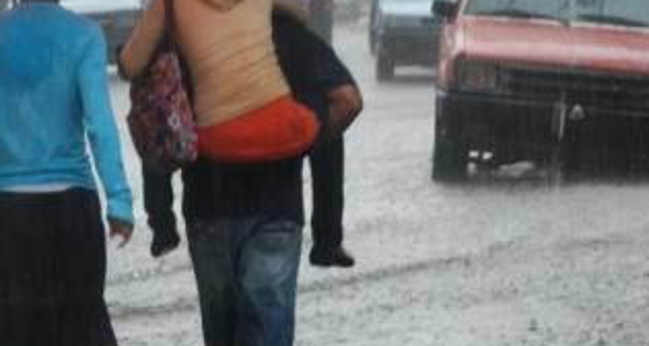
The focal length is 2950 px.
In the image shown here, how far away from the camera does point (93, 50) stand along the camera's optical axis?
8965 millimetres

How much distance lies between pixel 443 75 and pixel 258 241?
10132 millimetres

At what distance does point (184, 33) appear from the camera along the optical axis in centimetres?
930

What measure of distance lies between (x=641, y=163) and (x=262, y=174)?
412 inches

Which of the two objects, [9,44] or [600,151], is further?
[600,151]

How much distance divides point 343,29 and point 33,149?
5590cm

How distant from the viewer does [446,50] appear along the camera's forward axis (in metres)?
19.7

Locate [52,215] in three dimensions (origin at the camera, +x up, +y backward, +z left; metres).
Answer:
(-0.13, -8.98, 0.83)

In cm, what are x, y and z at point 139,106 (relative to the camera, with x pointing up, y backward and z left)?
(21, -916, 58)

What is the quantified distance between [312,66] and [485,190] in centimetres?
951

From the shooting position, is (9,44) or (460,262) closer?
(9,44)

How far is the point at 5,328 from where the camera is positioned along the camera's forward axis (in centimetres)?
901

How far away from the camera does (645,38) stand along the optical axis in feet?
65.2

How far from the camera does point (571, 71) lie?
19006mm

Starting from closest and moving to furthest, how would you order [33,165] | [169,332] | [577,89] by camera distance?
[33,165] < [169,332] < [577,89]

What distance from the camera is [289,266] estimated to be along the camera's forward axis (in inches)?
370

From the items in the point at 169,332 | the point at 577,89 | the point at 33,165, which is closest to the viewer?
the point at 33,165

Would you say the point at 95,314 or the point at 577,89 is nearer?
the point at 95,314

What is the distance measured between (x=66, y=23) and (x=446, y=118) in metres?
10.4

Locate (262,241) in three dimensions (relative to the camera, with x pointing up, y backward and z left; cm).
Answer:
(-22, -932, 20)

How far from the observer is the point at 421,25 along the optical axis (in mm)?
34297

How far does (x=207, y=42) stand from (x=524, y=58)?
996cm

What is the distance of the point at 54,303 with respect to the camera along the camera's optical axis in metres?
9.06
